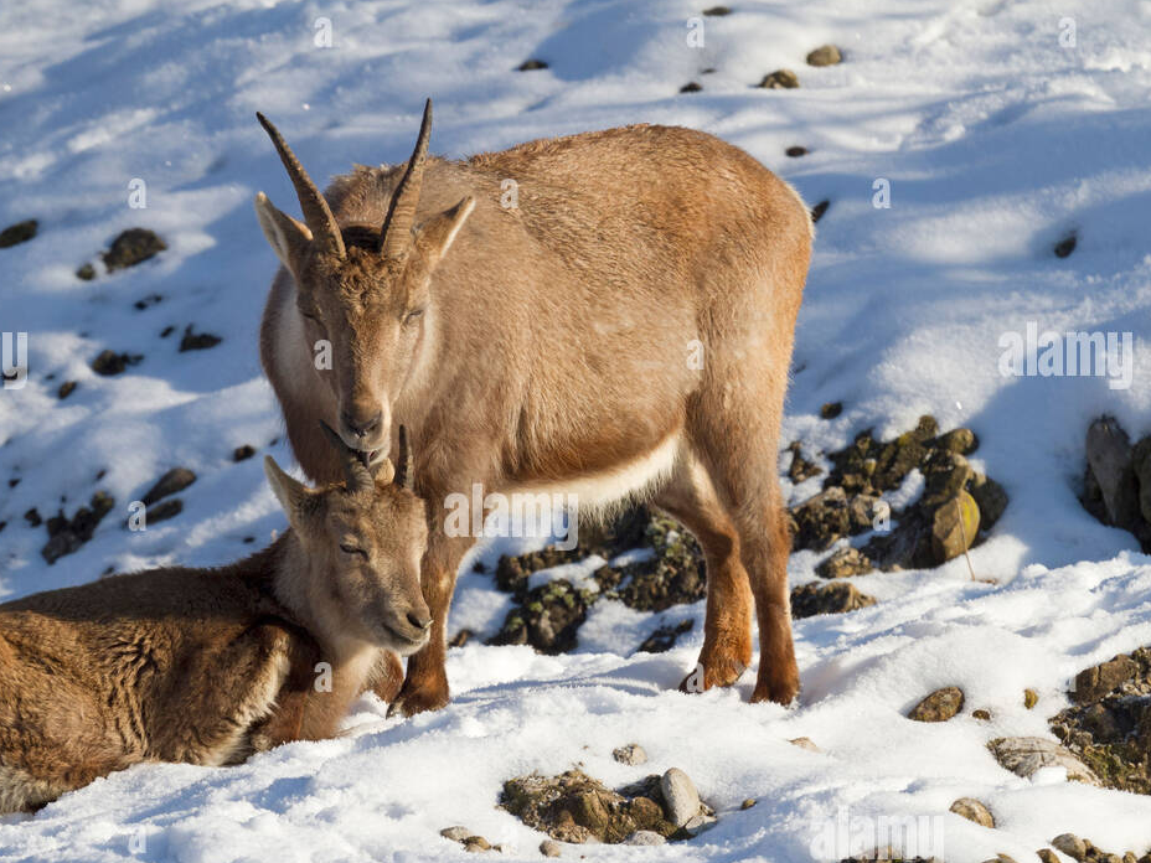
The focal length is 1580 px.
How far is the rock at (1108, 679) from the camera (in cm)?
667.2
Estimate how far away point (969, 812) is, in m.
5.320
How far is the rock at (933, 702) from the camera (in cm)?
664.8
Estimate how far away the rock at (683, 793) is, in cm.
572.3
